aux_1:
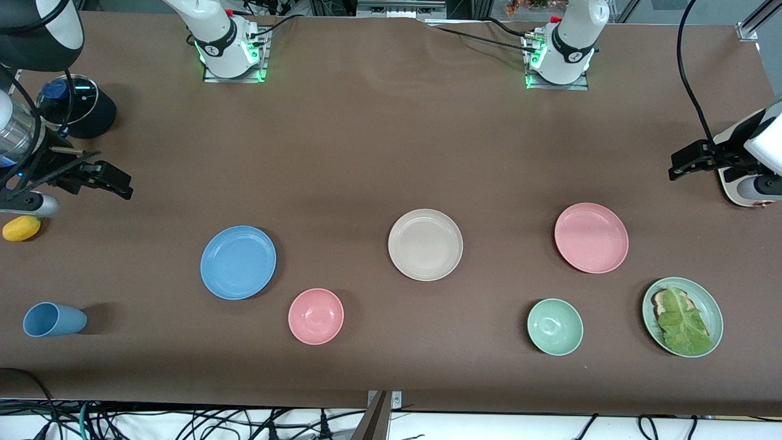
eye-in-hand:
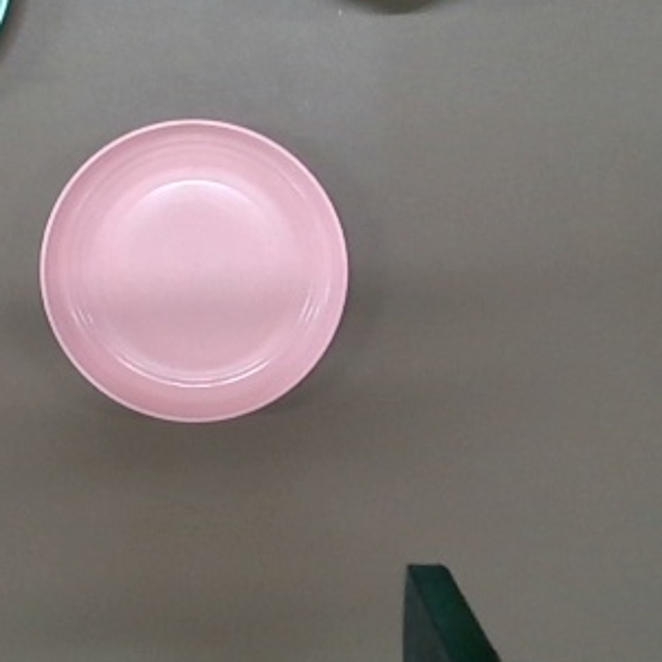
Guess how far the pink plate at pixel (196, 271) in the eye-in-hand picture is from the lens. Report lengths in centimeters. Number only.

57.3

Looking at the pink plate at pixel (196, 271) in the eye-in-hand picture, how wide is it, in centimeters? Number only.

20.0

